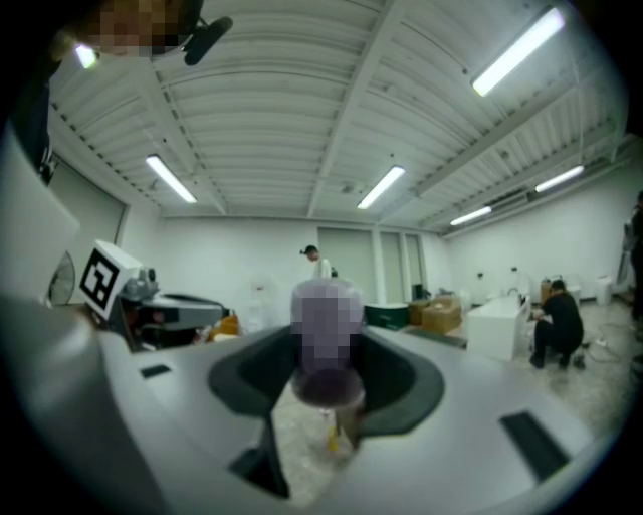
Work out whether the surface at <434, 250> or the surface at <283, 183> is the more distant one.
surface at <434, 250>

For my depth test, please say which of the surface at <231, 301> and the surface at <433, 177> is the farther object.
surface at <231, 301>

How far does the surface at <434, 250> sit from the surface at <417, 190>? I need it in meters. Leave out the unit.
2.98

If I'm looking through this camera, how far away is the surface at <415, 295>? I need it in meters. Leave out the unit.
4.31

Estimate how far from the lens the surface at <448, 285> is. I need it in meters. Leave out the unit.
4.44

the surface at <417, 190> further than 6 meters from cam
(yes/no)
No

